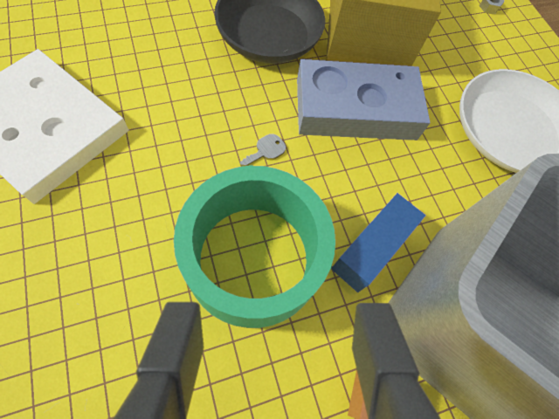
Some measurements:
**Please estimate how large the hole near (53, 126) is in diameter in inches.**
About 0.7 inches

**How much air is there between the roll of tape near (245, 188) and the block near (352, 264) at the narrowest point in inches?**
About 0.3 inches

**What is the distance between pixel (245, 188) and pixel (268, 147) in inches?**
About 2.6 inches

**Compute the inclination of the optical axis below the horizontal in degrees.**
About 66°

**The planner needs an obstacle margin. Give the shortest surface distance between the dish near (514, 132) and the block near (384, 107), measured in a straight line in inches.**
About 1.3 inches

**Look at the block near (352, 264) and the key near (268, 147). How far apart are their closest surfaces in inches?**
About 3.5 inches

